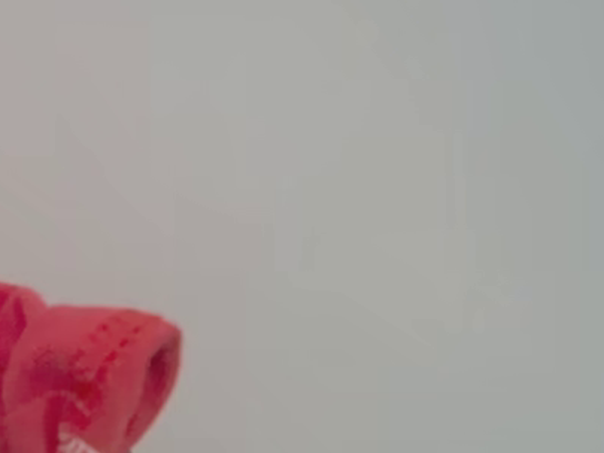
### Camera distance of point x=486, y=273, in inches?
11.9

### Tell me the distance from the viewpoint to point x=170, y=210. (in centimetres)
26.7

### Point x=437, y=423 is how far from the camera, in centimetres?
32.5

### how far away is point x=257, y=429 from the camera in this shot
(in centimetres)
31.0

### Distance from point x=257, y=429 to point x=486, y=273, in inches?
4.1

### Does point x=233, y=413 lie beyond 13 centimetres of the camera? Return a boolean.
True

